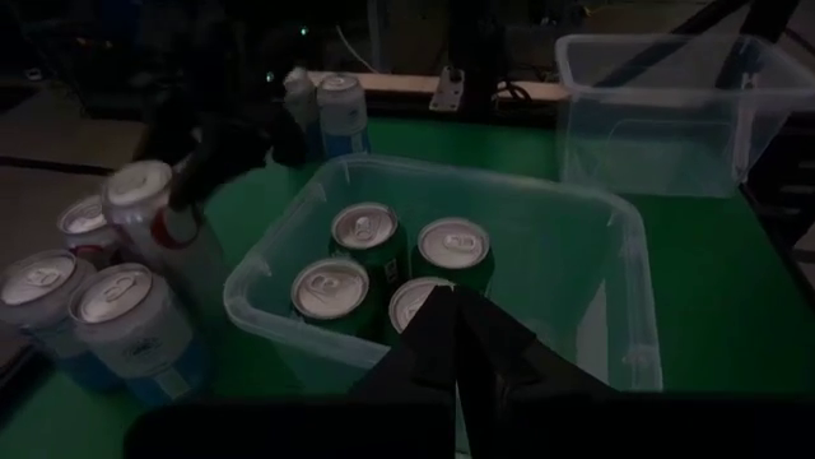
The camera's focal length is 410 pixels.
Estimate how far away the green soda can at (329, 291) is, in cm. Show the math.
Real size ≈ 6.4 cm
Endpoints: (293, 283), (379, 304)
Apparent size = √((379 - 293)² + (304 - 283)²) = 89 px
Depth = focal length · real size / apparent size = 410 · 6.4 / 89 = 29.5 cm
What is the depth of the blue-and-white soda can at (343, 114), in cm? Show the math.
Real size ≈ 6.3 cm
Endpoints: (321, 117), (366, 111)
Apparent size = √((366 - 321)² + (117 - 111)²) = 45 px
Depth = focal length · real size / apparent size = 410 · 6.3 / 45 = 57.4 cm
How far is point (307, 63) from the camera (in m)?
0.40
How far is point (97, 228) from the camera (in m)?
0.35
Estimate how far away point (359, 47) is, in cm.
285.8
